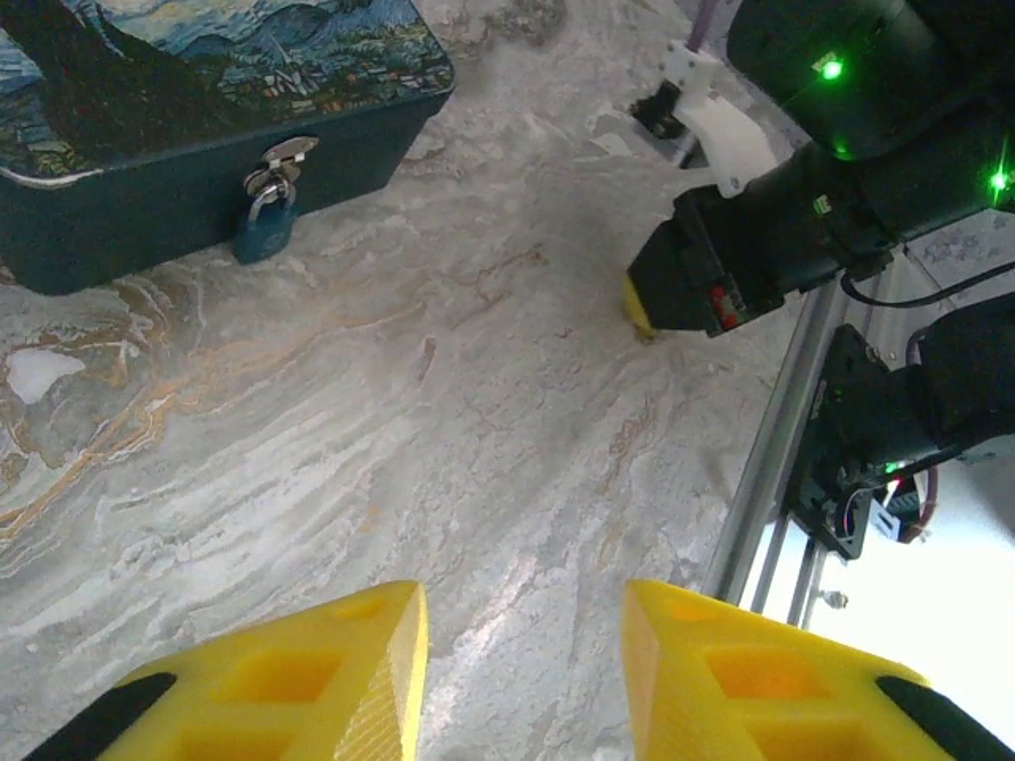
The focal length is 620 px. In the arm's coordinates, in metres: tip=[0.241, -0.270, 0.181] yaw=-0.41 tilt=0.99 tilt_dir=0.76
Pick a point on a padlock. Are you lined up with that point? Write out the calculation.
Padlock: pixel (265, 229)
Spot straight below the gripper: (287, 646)
Gap right in the image ≈ -0.037 m
Gap up in the image ≈ 0.154 m
Image right, in the arm's axes = (cos(yaw), sin(yaw)) = (cos(-0.41), sin(-0.41)) = (0.917, -0.399)
Image up, in the arm's axes = (-sin(yaw), cos(yaw)) = (0.399, 0.917)
Move = gap right · image right + gap up · image up = -0.037 · (0.917, -0.399) + 0.154 · (0.399, 0.917) = (0.028, 0.156) m
Target = tip + move = (0.241, -0.270) + (0.028, 0.156) = (0.269, -0.114) m
Distance to move = √(0.028² + 0.156²) = 0.158 m
Lined up (within 0.02 m)? 0.158 ≥ 0.02, so no
